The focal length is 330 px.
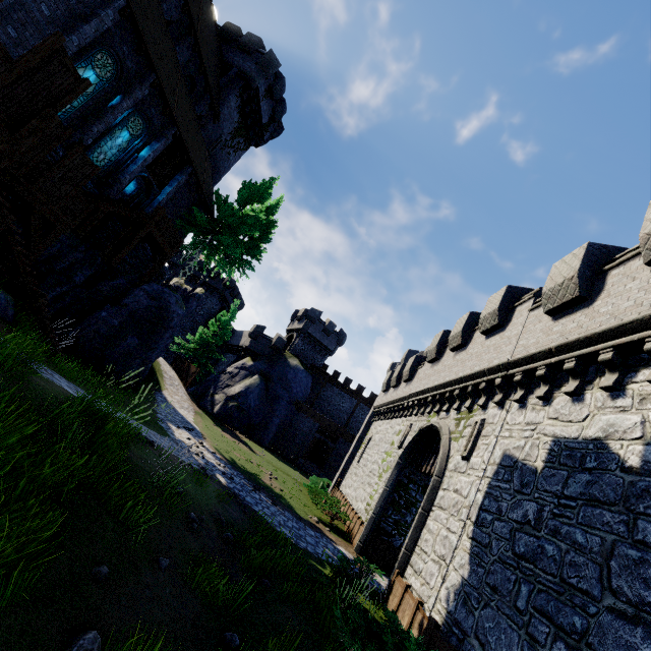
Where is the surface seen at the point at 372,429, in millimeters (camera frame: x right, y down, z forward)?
(3955, 8719, 27219)

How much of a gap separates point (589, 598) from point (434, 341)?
48.0 ft

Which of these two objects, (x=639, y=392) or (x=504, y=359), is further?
(x=504, y=359)

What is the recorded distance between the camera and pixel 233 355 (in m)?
44.9

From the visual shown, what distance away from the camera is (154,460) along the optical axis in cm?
776

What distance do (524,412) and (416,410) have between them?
9280mm

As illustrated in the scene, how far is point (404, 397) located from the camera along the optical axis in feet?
68.9

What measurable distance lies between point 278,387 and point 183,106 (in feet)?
87.6

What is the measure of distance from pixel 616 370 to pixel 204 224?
23.6m

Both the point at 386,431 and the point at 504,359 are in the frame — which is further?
the point at 386,431

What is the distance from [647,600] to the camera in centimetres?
445

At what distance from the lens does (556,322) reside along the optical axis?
9.28 meters

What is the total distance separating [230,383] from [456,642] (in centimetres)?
3158

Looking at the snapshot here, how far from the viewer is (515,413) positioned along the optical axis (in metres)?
9.68

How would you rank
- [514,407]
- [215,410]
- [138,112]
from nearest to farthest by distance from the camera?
[514,407], [138,112], [215,410]

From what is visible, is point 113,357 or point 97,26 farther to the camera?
point 113,357

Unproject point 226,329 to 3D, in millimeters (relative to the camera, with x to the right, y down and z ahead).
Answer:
(-11626, 417, 38156)

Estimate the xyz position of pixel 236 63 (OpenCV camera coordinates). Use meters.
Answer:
(-7.50, -22.08, 27.44)

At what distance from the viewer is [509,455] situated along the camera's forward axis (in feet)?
29.1

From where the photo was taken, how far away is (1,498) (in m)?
3.54

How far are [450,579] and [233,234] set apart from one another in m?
24.0

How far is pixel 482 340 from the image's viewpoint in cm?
1375

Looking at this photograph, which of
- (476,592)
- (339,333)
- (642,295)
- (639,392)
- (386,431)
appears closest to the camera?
(639,392)
